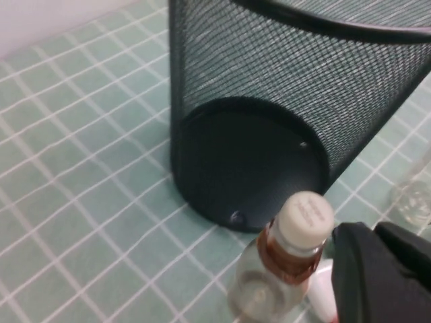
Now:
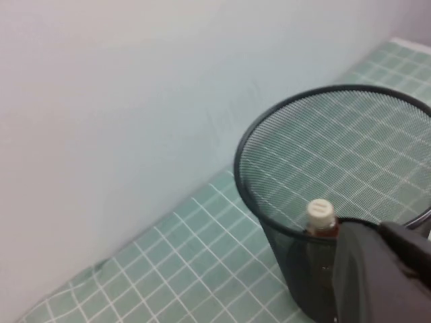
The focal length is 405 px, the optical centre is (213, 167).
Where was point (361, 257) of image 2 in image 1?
on the gripper
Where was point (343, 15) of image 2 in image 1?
out of view
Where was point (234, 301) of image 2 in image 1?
[89, 190]
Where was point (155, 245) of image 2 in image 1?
out of view
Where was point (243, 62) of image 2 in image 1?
out of view
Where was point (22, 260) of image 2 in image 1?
out of view
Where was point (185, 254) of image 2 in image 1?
[11, 122]
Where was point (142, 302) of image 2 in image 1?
out of view
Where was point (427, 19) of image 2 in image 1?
out of view
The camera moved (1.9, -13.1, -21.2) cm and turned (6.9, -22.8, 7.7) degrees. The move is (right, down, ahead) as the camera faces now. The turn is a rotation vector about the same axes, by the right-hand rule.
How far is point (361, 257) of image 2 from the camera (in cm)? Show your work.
Match in image 1: it moves with the camera, so can't triangulate
Estimated depth ≈ 8.7 cm
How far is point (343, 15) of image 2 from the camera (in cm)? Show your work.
Match in image 1: out of view, so can't triangulate
Estimated depth ≈ 82.5 cm
